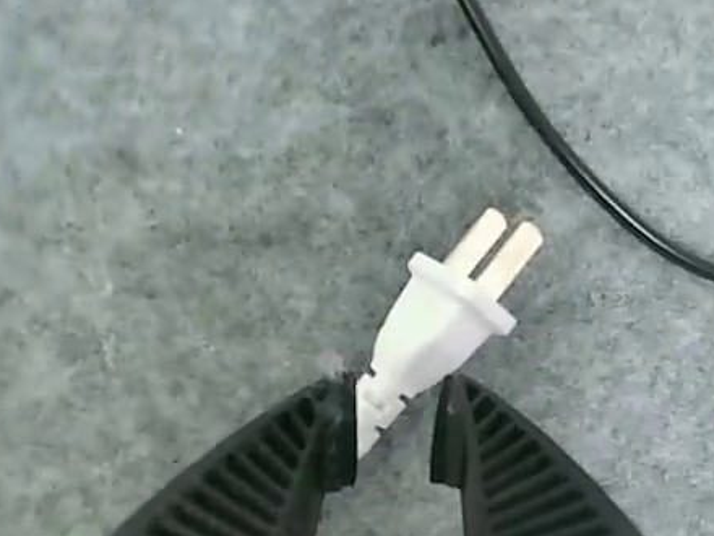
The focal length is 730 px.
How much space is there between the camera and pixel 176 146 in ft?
0.477

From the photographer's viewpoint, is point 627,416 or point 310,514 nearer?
point 310,514

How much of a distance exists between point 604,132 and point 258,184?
0.074 metres

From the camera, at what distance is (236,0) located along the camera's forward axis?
15.0 centimetres

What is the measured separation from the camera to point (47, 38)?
5.72 inches

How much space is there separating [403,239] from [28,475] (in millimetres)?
82

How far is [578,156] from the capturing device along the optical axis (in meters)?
0.154

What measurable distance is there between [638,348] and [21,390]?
4.74 inches

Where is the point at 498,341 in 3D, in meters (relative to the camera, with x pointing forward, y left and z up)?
(0.148, -0.029, -0.015)

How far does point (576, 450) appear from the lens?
0.483ft

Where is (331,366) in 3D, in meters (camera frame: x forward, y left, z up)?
(0.144, 0.005, -0.019)

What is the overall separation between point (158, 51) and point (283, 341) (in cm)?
6.2

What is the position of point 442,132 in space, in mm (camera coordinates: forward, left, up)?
(151, -18, 28)

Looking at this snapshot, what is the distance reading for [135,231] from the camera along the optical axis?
14.3 cm

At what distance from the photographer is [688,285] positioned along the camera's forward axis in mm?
154

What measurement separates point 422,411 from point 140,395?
54mm

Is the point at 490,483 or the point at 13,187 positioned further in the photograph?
the point at 13,187

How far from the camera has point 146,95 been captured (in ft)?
0.478

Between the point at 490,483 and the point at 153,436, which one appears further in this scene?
the point at 153,436

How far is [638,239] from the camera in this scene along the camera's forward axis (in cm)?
15.4

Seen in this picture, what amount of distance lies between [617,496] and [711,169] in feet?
0.237
